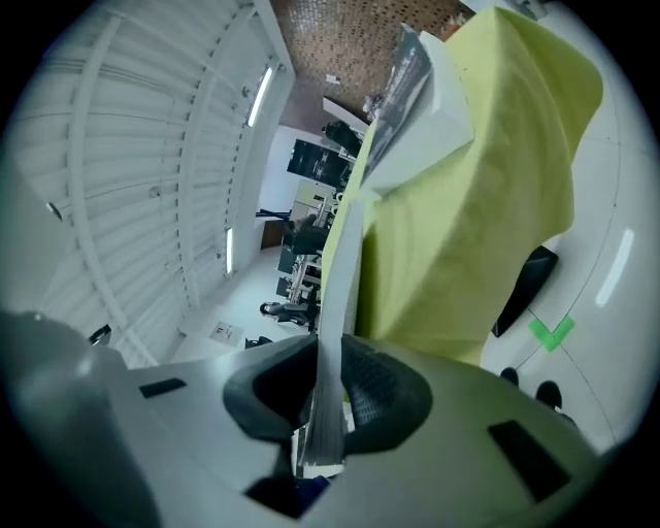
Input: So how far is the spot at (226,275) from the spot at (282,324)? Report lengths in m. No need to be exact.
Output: 2.3 meters.
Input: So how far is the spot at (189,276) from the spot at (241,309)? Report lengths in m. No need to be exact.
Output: 1.5 meters.
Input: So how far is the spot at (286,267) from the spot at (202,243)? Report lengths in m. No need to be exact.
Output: 2.0 meters.
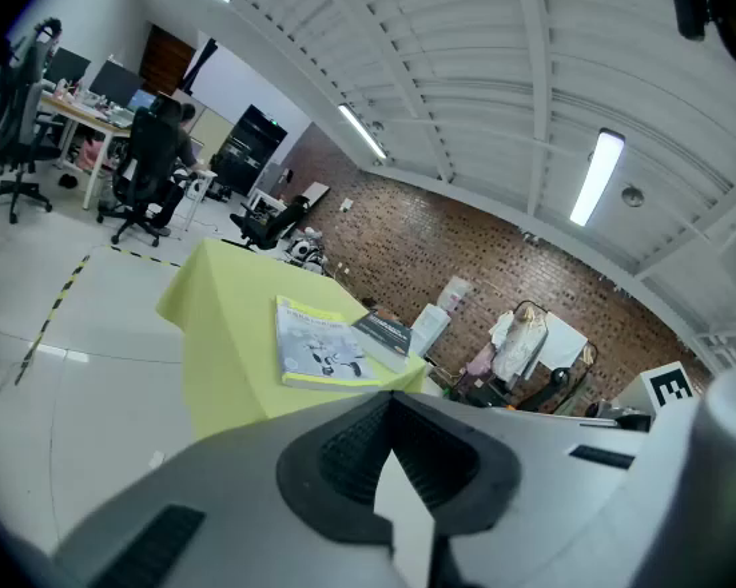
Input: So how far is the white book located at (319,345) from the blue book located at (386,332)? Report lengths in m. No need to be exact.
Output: 0.3 meters.
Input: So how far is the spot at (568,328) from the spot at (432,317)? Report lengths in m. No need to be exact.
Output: 1.6 meters.
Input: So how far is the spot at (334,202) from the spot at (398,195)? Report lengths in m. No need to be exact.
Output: 1.7 meters.
